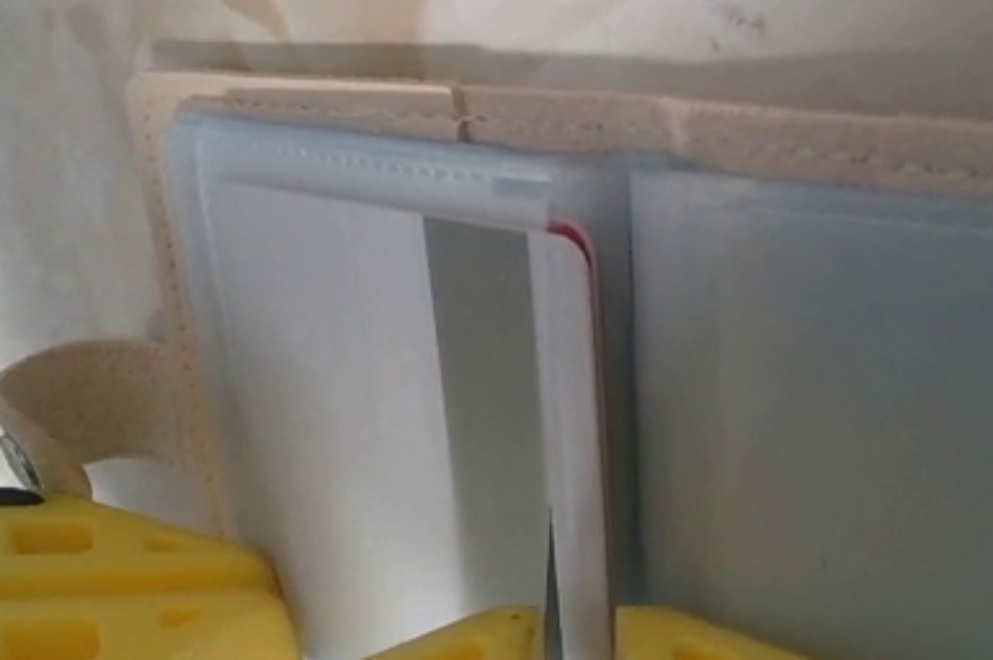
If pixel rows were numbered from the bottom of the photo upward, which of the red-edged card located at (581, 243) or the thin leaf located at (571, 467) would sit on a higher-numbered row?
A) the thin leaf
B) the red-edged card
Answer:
B)
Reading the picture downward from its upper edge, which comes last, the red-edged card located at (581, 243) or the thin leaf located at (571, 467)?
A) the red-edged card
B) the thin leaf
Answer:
B)
